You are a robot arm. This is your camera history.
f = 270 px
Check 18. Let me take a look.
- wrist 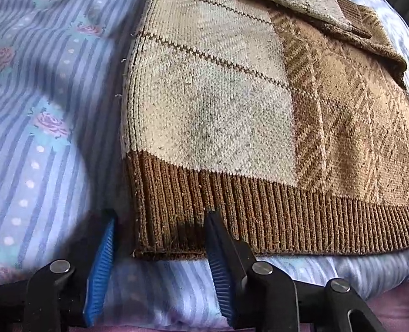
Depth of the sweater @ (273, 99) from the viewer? 18.8 cm
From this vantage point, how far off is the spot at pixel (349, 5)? 32.2 cm
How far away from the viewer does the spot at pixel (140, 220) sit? 11.0 cm
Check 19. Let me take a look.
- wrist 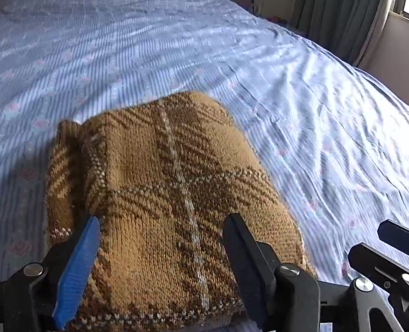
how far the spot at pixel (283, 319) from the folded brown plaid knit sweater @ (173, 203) 12.7 cm
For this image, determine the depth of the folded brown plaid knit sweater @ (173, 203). 17.8 cm
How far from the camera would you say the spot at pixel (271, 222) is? 18.2 cm
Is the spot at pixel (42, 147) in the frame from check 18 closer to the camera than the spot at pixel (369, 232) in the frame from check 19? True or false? true
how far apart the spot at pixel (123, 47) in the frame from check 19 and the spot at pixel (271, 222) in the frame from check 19 51.3 cm
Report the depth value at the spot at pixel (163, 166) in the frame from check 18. 13.0 cm
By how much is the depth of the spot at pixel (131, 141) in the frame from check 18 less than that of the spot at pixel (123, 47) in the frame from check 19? 41.0 cm
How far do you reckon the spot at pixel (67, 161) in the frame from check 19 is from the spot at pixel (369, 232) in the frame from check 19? 35.4 cm
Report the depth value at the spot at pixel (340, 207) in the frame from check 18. 18.0 cm
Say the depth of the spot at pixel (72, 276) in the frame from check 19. 7.0 cm
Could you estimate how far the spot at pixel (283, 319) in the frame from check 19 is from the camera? 5.8 cm
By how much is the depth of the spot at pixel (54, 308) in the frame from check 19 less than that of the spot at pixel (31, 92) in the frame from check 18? 6.3 cm
